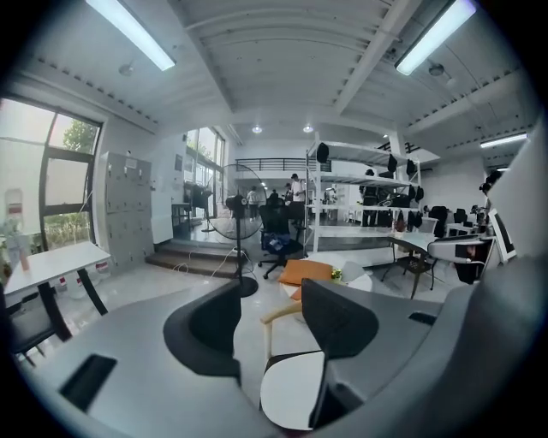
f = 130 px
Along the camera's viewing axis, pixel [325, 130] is 20 ft out.
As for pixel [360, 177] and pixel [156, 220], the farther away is pixel [156, 220].
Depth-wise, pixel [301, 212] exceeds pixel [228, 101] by 4 ft.
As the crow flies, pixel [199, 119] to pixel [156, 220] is 8 ft.
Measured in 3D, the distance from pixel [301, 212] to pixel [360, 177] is 5 ft.
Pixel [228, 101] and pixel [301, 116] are 5 ft apart.
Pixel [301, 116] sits 7 ft from the camera.
